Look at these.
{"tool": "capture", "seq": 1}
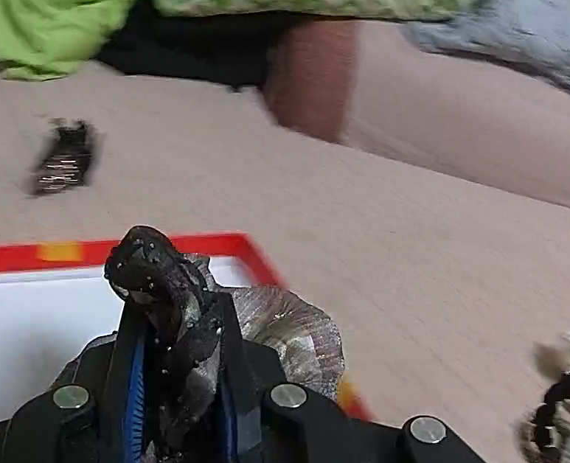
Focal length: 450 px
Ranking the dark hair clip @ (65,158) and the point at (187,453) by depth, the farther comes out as the dark hair clip @ (65,158).
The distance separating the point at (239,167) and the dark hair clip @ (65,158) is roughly 19.2 centimetres.
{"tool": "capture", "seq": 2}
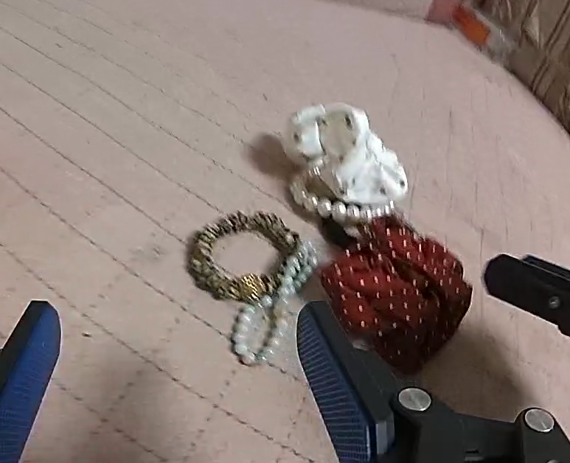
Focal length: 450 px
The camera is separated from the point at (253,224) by 26.2 centimetres.
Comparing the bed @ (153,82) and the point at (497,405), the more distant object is the bed @ (153,82).
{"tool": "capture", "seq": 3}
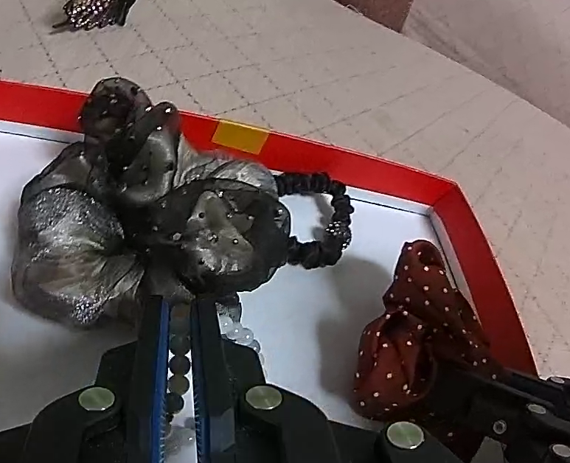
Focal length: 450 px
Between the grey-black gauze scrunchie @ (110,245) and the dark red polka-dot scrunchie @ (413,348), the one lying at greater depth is the dark red polka-dot scrunchie.
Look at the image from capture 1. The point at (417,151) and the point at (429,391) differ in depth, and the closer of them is the point at (429,391).
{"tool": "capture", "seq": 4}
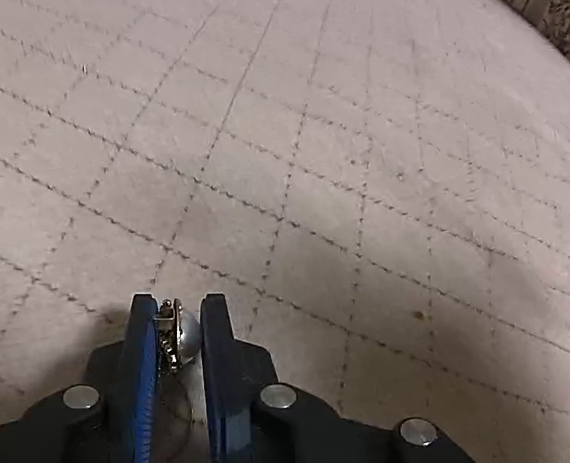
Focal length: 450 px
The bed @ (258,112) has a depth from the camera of 21.2 centimetres.
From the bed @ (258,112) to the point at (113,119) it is 6.9 centimetres.
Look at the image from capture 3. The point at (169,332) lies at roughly 10.8 centimetres from the camera.
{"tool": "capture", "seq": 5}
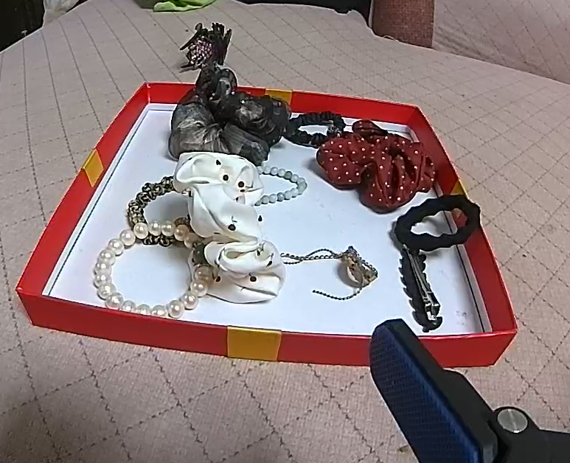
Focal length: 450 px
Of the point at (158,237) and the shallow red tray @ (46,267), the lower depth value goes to the shallow red tray @ (46,267).
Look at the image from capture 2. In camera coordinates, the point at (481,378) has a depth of 25.4 centimetres.
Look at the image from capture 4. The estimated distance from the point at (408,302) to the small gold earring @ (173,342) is 9.7 centimetres.
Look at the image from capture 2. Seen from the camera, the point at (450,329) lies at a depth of 24.0 centimetres.
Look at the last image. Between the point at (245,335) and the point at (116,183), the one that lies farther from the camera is the point at (116,183).
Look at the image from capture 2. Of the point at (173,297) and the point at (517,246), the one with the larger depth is the point at (517,246).
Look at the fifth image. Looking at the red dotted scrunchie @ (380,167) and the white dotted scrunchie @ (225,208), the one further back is the red dotted scrunchie.
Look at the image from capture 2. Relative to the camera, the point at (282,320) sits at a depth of 22.9 centimetres.
